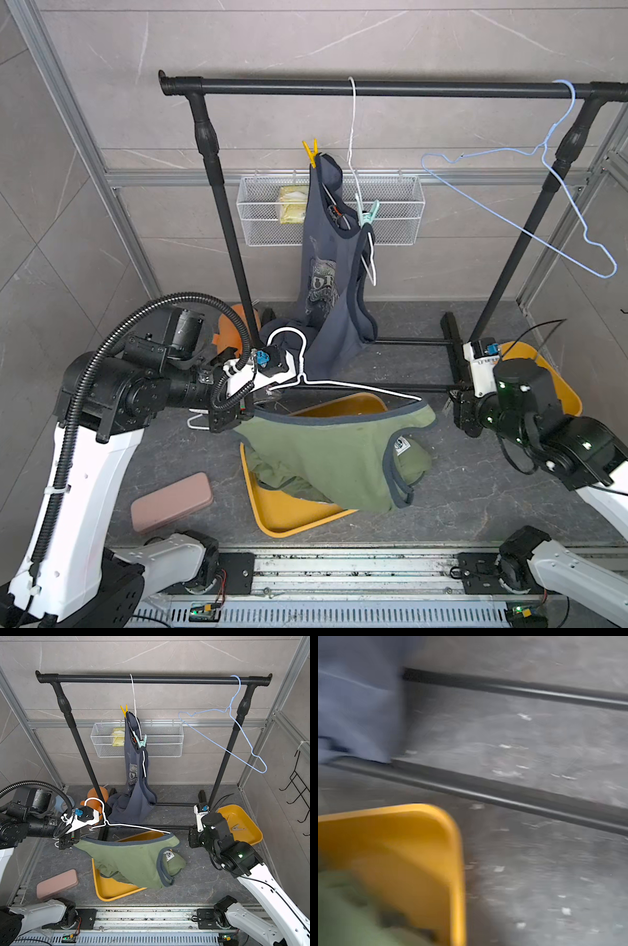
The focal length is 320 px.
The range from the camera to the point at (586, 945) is 0.32 meters.
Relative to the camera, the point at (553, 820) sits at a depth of 0.38 meters.
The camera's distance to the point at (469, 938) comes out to 0.35 meters.
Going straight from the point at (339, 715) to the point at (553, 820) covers 0.25 meters.
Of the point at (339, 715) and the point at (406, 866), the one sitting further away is the point at (406, 866).
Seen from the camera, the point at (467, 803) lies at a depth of 0.42 meters.
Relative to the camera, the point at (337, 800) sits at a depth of 0.46 meters.
